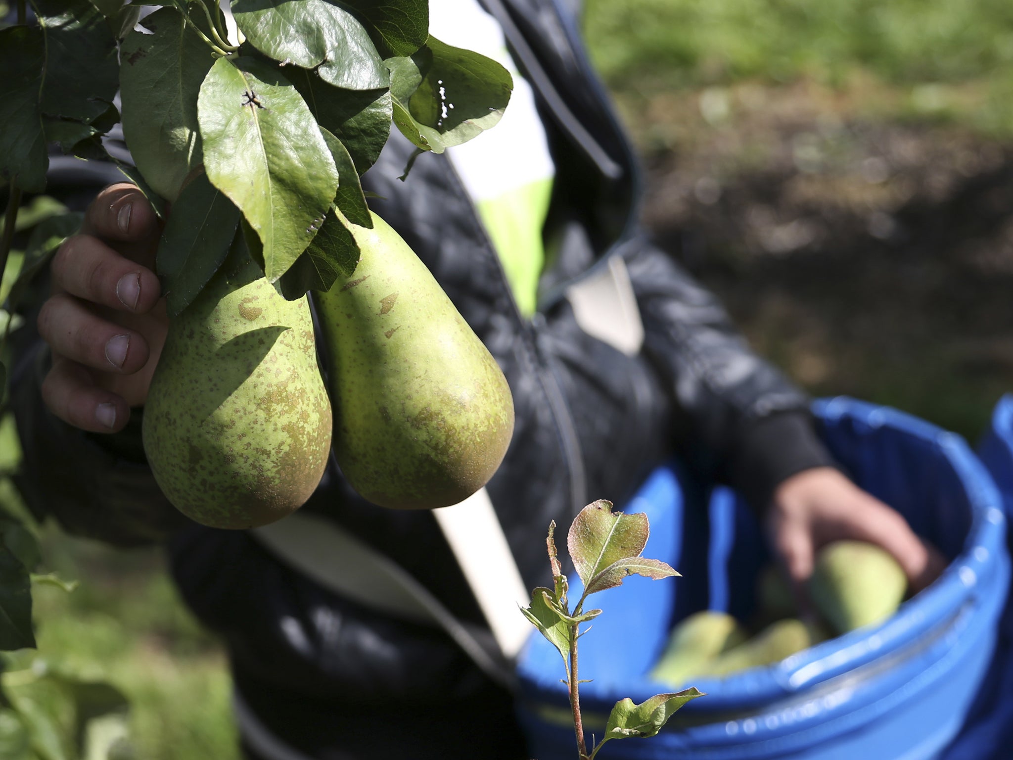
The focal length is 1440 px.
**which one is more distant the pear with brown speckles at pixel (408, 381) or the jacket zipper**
the jacket zipper

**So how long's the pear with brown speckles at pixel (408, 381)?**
~10.9 centimetres

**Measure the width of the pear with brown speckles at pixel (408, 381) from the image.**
~6.2 centimetres

